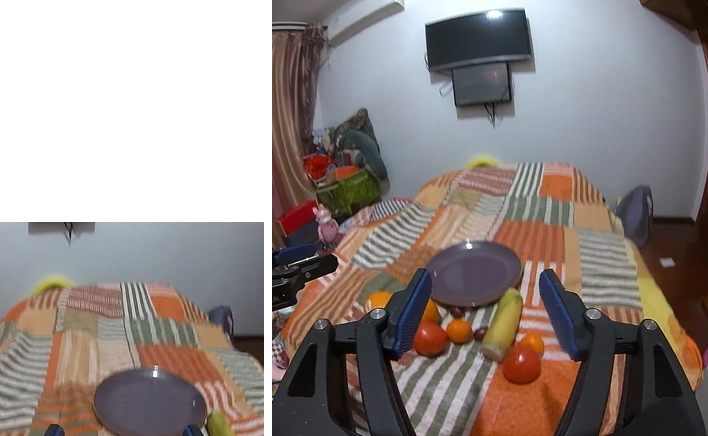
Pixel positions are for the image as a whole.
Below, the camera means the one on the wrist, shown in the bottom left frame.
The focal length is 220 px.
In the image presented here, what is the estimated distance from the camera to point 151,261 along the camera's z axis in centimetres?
151.8

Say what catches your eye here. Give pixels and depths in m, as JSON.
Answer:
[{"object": "empty purple plate", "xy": [150, 405], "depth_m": 0.362}, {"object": "striped blanket", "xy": [88, 340], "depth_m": 0.526}]

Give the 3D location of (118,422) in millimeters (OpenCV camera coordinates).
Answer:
(-21, 141, 316)

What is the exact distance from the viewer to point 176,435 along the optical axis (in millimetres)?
293

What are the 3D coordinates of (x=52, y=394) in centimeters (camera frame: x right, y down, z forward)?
(-14.7, 11.7, 37.8)

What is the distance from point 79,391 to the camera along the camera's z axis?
0.377 metres

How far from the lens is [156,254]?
1.504 m

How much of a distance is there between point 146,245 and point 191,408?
1.307m

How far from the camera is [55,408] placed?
1.125ft

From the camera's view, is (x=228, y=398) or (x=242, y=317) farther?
(x=242, y=317)

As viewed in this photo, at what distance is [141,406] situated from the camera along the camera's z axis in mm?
359

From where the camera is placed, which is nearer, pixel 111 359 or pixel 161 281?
pixel 111 359

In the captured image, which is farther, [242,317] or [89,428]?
[242,317]

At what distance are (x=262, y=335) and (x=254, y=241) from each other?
3.398ft

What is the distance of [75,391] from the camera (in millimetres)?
373

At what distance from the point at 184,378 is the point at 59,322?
0.355 m

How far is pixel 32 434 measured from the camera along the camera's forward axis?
0.895ft

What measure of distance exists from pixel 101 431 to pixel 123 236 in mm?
1334
